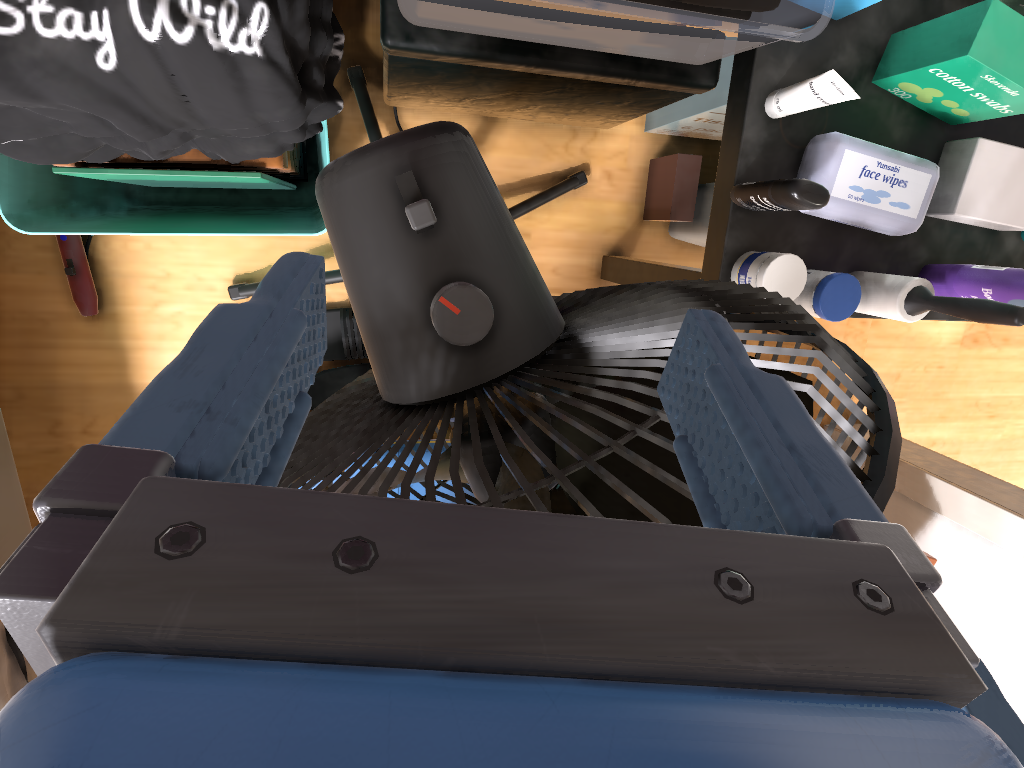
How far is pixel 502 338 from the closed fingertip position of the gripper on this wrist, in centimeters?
14.2

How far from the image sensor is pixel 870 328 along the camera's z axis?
138.4 cm

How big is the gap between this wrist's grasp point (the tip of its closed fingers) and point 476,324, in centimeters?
12.0

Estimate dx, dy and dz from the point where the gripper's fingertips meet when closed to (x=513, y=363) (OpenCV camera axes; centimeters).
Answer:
(0.3, 0.4, 14.5)

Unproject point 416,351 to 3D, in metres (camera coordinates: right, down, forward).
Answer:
(-0.050, -0.017, 0.294)

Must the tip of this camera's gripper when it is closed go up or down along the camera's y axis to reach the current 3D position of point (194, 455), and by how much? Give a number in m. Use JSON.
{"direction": "down", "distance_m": 0.026}

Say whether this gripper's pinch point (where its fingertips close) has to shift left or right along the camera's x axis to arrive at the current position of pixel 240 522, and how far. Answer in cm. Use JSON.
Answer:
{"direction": "left", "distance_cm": 2.8}

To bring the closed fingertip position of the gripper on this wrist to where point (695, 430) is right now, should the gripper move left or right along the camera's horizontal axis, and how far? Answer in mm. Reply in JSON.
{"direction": "right", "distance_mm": 46}

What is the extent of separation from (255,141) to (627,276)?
2.183 ft

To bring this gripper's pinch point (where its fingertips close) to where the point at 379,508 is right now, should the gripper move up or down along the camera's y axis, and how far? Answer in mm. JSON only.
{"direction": "down", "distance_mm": 30}

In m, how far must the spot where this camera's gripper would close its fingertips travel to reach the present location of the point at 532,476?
0.154

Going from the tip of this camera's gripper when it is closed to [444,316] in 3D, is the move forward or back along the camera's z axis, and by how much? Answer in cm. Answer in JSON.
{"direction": "forward", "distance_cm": 11.4}

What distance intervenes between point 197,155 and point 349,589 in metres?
0.835

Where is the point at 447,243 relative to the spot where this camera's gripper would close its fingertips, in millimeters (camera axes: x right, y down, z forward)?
(-31, -55, 128)

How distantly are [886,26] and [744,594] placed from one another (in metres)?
0.930

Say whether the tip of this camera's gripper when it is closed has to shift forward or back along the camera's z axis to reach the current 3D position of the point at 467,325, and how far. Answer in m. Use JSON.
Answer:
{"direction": "forward", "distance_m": 0.117}

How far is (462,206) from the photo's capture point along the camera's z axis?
0.931ft

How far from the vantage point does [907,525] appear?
1218 mm

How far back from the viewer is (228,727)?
44 mm

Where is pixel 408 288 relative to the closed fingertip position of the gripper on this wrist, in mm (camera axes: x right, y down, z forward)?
(-51, -33, 132)
